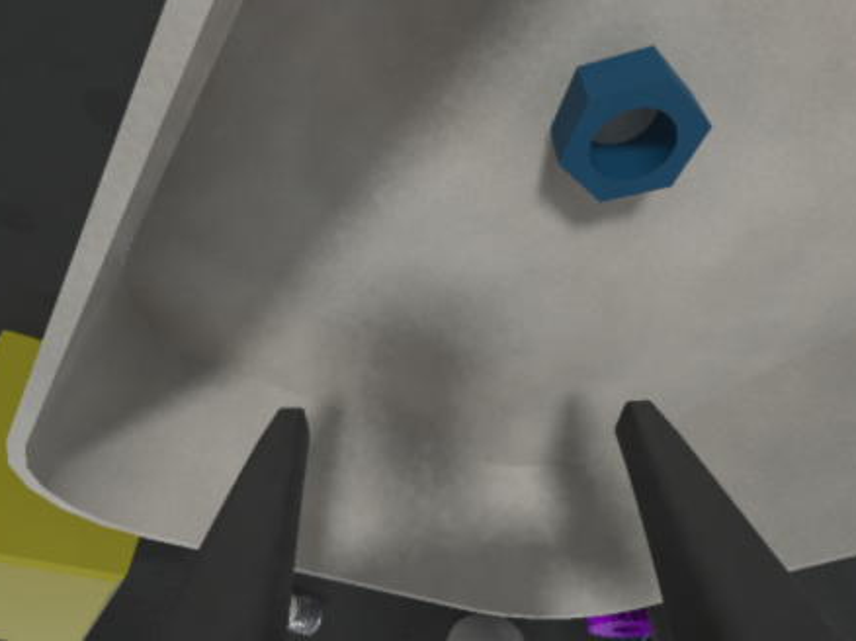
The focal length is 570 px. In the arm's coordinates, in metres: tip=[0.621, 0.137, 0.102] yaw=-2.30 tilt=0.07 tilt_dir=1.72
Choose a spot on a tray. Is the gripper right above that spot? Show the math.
Tray: pixel (536, 305)
Where the gripper would land: (459, 301)
Offset right in the image ≈ 0.017 m
Offset up in the image ≈ -0.001 m
Image right, in the arm's axes = (cos(yaw), sin(yaw)) = (cos(-2.30), sin(-2.30)) = (-0.666, -0.746)
Image up, in the arm's axes = (-sin(yaw), cos(yaw)) = (0.746, -0.666)
Move = offset right × image right + offset up × image up = 0.017 × (-0.666, -0.746) + (-0.001) × (0.746, -0.666) = (-0.012, -0.012) m
Target = tip + move = (0.621, 0.137) + (-0.012, -0.012) = (0.609, 0.125) m
Length of the move = √((-0.012)² + (-0.012)²) = 0.017 m
Lined up (within 0.02 m)? 0.017 < 0.02, so yes
